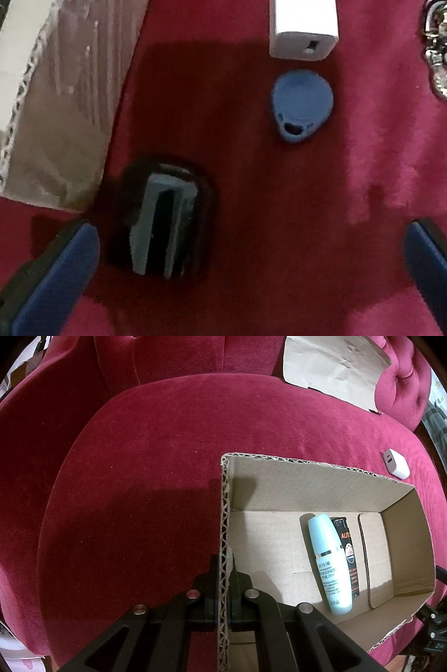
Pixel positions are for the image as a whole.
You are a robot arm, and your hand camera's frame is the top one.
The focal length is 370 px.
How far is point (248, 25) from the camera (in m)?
0.17
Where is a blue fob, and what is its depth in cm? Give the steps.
Position in the image: (301, 102)
Opposite edges: (294, 70), (311, 137)
Size in pixels = sqrt((311 - 294)^2 + (137 - 70)^2) = 69 px
Actual size ≈ 3.0 cm
Depth = focal length * actual size / size in pixels = 370 * 3.0 / 69 = 16.1 cm
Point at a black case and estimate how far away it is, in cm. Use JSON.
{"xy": [164, 220], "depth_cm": 11.7}
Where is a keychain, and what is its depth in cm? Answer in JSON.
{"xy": [444, 32], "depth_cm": 16.9}
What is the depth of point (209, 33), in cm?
16.9
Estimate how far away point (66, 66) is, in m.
0.10
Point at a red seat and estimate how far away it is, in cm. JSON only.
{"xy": [441, 209], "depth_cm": 14.8}
